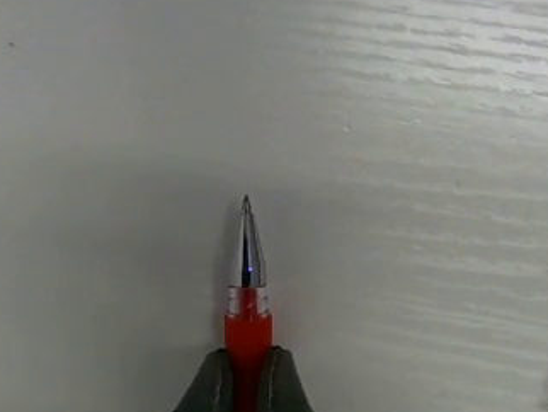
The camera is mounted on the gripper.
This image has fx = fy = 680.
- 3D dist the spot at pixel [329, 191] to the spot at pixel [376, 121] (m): 0.018
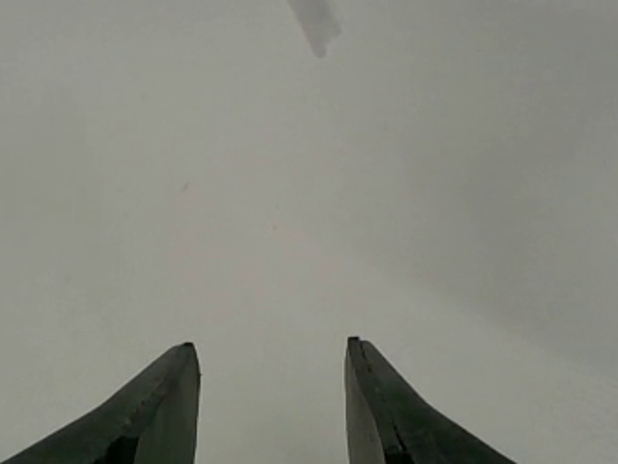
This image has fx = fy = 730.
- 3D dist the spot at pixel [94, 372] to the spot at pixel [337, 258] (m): 0.136
